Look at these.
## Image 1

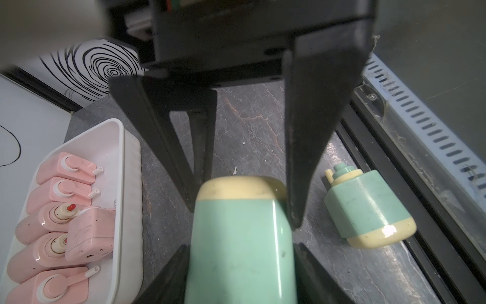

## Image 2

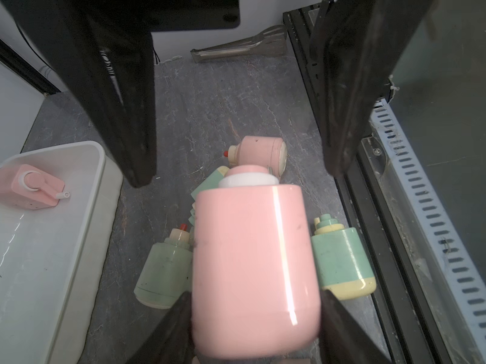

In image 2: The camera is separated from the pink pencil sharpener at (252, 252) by 0.082 m.
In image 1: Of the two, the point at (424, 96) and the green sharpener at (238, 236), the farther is the point at (424, 96).
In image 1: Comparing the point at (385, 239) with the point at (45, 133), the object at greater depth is the point at (45, 133).
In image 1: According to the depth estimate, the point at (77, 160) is 0.382 m from the camera.
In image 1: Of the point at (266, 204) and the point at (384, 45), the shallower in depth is the point at (266, 204).
